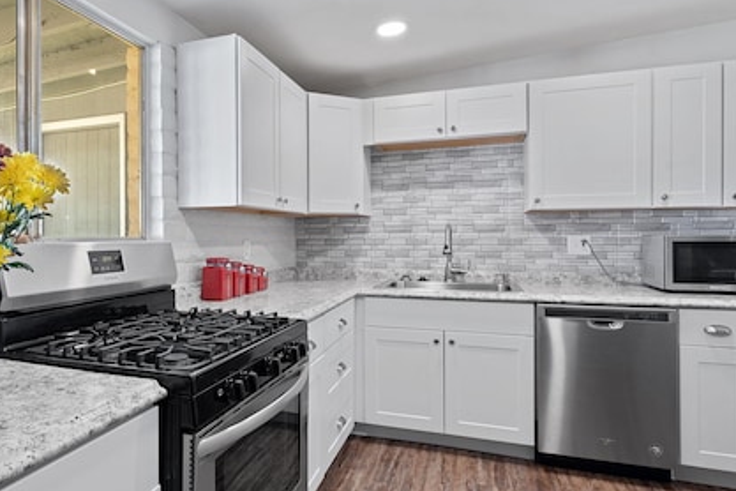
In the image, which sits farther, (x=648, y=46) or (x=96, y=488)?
(x=648, y=46)

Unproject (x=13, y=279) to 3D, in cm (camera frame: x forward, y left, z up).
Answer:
(117, 97, -9)

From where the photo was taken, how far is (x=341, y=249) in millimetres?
3641

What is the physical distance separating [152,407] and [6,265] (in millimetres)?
475

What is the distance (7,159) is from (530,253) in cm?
302

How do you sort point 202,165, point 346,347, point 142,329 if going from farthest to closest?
point 346,347, point 202,165, point 142,329

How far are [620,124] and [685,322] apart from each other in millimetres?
1135

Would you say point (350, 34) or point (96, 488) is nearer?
point (96, 488)

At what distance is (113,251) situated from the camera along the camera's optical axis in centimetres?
158

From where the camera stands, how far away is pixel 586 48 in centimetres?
327

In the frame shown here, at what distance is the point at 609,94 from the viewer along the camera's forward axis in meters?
2.96

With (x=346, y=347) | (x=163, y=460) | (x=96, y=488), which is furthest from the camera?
(x=346, y=347)

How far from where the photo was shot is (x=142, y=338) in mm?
1308

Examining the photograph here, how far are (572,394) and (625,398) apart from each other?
23 cm

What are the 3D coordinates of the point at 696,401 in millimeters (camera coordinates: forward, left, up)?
(2551, -1542, -752)

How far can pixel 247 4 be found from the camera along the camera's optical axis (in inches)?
90.0

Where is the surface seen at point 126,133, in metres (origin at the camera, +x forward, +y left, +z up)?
(2.08, 1.13, 0.52)

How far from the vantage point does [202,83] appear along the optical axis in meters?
2.22

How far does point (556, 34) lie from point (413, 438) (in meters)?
2.52

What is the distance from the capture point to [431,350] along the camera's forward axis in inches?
110

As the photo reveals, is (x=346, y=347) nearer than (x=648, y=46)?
Yes

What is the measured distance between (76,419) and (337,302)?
5.53 ft

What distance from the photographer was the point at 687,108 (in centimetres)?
288
